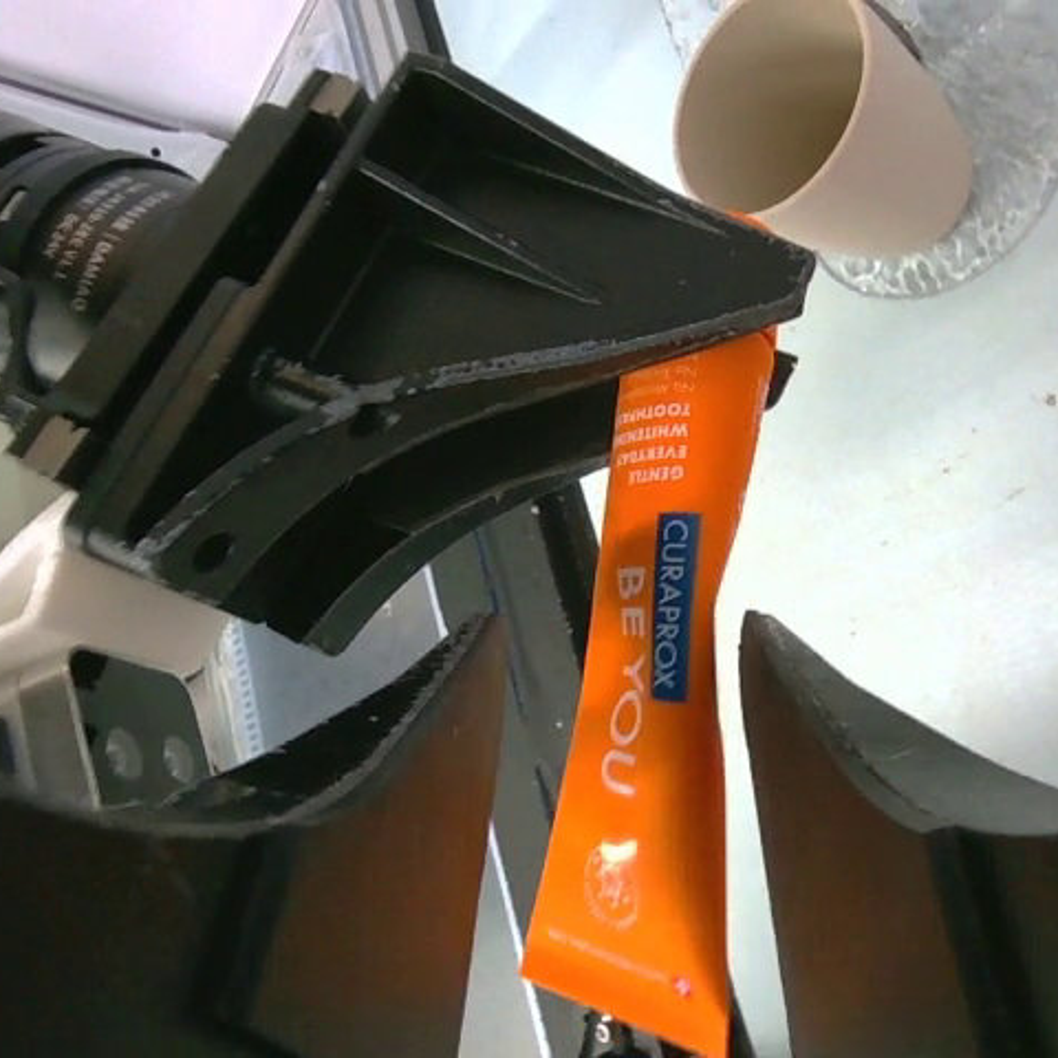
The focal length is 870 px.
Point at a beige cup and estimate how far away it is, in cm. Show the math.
Position in the image: (812, 126)
Edges: (675, 127), (962, 127)
Size in pixels = 962 - 675 = 287 px
Real size ≈ 10.2 cm
Distance from the camera = focal length * real size / size in pixels = 870 * 10.2 / 287 = 30.9 cm
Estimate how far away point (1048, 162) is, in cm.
31.8
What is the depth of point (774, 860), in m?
0.118
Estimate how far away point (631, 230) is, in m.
0.154
